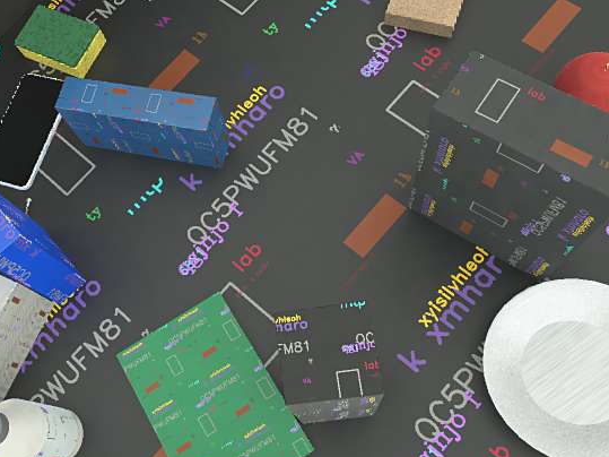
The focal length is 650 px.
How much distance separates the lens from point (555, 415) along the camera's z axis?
0.648m

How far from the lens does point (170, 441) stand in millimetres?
652

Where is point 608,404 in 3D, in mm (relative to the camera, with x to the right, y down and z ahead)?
(286, 167, 650)

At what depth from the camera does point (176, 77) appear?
0.814 metres

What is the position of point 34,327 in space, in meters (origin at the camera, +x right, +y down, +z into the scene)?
(-0.301, 0.110, 0.695)

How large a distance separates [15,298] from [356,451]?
1.246 feet

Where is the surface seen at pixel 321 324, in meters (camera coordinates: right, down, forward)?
(0.012, 0.071, 0.488)

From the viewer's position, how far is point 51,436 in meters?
0.592

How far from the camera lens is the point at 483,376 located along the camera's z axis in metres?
0.668

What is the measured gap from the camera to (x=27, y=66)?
32.96 inches

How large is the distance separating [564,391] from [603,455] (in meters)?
0.063

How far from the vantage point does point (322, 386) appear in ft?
1.549

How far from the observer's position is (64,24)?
0.817 m

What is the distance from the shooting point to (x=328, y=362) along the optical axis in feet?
1.568
